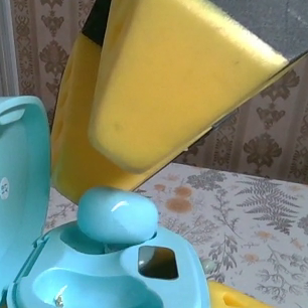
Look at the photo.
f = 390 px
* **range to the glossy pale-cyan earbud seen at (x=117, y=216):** 9.4cm
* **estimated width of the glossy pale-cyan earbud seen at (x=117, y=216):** 1.3cm
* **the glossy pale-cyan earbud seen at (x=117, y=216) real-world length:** 2.0cm
